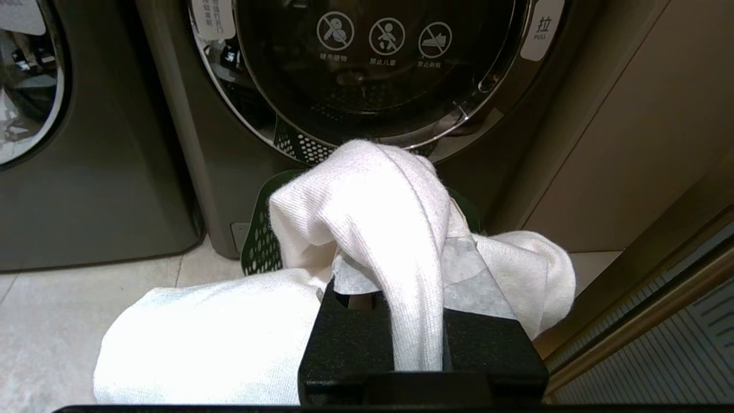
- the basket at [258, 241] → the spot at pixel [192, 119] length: 8.9 inches
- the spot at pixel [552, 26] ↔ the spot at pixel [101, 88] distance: 27.1 inches
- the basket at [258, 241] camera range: 24.6 inches
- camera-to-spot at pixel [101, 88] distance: 22.0 inches
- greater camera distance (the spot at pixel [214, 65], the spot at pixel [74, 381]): the spot at pixel [74, 381]
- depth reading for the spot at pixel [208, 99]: 22.7 inches
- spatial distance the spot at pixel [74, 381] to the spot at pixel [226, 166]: 19.1 inches
